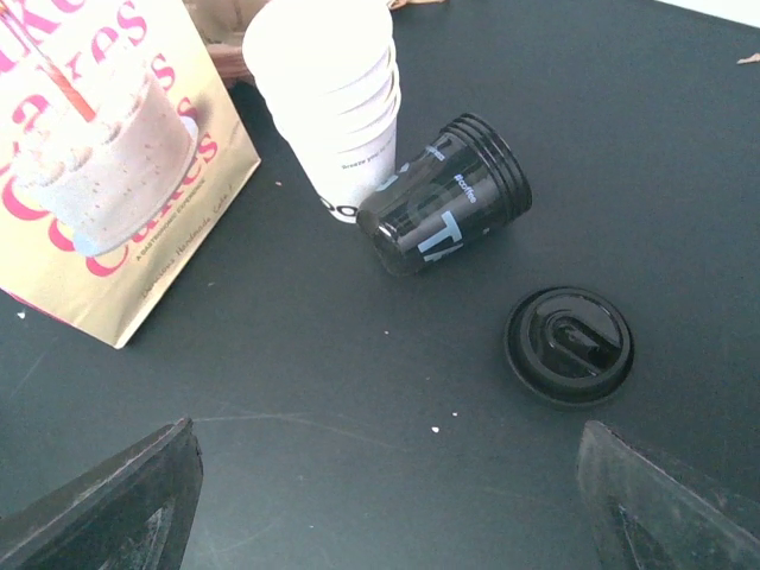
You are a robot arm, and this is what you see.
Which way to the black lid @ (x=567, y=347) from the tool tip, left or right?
right
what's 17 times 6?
It's 102
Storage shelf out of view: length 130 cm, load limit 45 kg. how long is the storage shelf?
The storage shelf is 130 cm long.
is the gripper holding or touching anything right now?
No, the gripper is open with nothing between its fingers.
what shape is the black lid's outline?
The black lid has a round outline.
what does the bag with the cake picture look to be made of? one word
Paper
